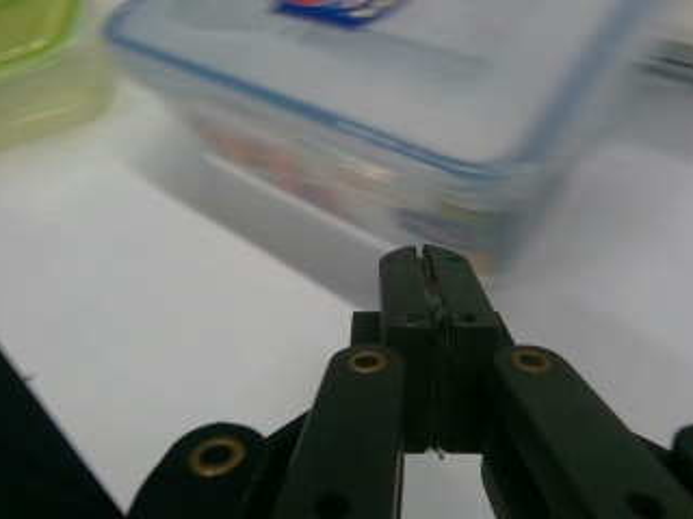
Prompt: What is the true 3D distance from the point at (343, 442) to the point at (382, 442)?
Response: 0.5 cm.

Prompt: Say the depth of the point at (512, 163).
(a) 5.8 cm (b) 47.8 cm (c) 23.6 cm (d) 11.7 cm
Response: (d)

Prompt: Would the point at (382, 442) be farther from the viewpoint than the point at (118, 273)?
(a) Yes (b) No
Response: (b)

